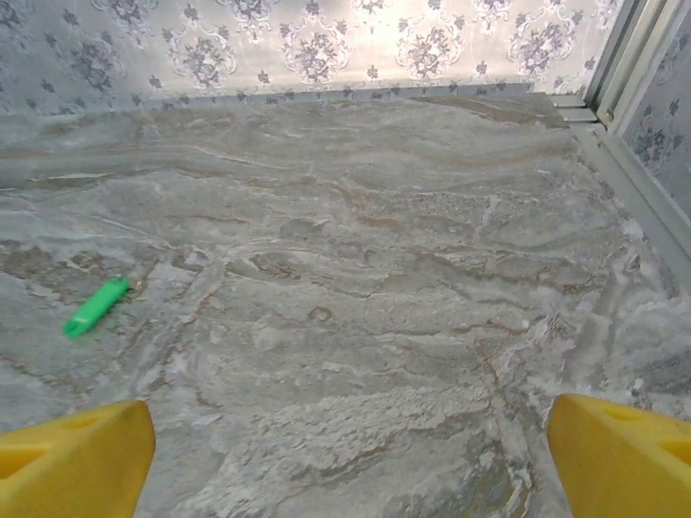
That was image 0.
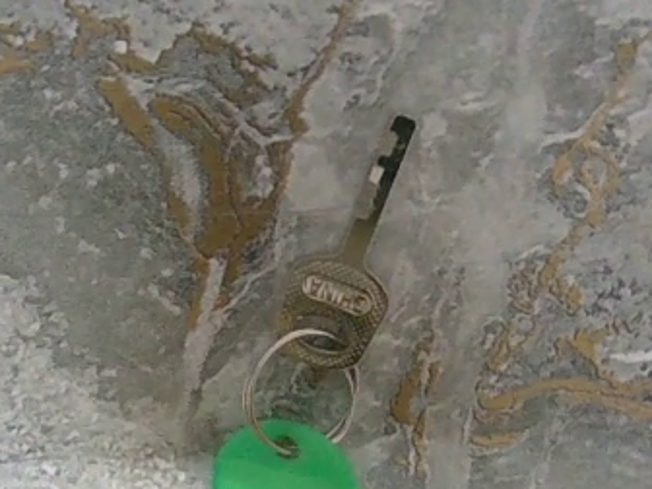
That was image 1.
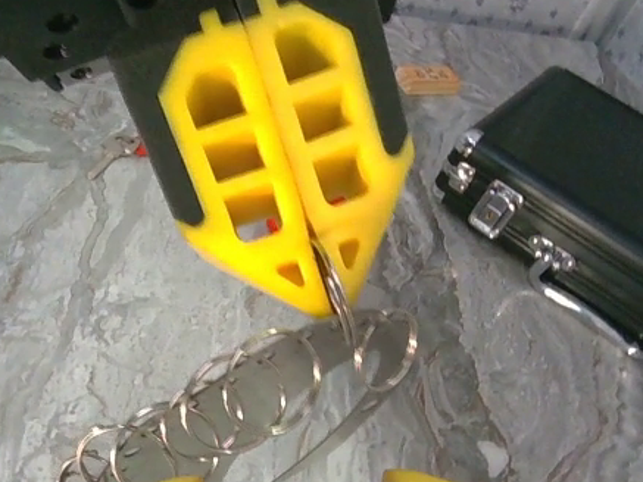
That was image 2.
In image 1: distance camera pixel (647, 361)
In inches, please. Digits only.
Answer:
4.4
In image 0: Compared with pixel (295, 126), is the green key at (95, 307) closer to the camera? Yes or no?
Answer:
yes
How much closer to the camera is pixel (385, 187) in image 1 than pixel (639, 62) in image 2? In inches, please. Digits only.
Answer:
26.4
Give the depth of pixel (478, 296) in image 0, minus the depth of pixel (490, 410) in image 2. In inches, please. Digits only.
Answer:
-3.1
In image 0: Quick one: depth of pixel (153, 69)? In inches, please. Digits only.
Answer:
17.1
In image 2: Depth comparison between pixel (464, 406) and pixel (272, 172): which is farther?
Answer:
pixel (464, 406)
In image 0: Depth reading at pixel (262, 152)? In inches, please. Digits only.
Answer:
14.9
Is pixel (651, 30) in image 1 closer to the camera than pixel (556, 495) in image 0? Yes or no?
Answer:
yes
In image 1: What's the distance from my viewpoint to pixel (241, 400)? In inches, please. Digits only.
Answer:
4.2
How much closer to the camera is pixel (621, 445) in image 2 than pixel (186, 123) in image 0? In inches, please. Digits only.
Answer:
2.4
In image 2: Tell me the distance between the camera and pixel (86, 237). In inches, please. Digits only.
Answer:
13.9
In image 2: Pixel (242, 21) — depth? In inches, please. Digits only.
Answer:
4.4
